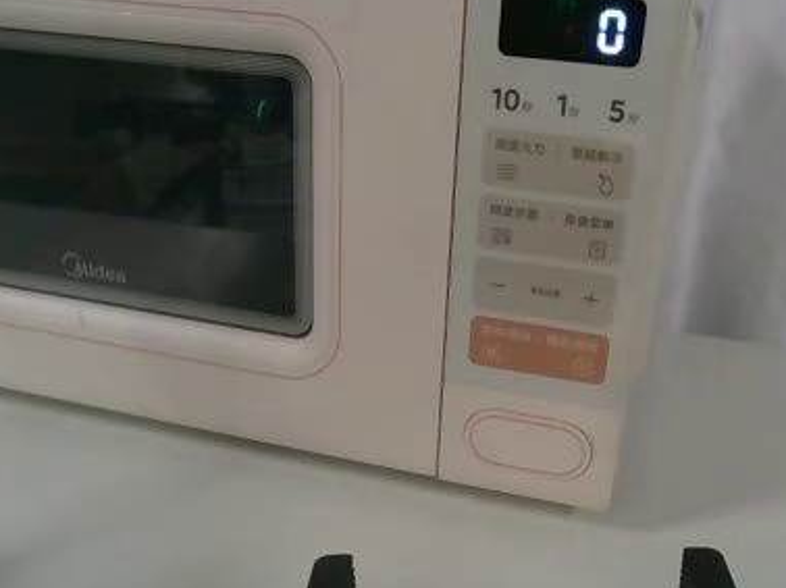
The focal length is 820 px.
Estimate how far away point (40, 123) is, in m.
0.37
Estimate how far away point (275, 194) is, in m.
0.36
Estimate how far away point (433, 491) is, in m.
0.40
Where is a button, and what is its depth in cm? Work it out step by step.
Pixel: (506, 439)
Edges: (464, 430), (591, 454)
Apparent size = sqrt((591 - 464)**2 + (454 - 430)**2) = 129 px
Physical size ~ 5.7 cm
Depth = focal length * physical size / apparent size = 820 * 5.7 / 129 = 36.2 cm
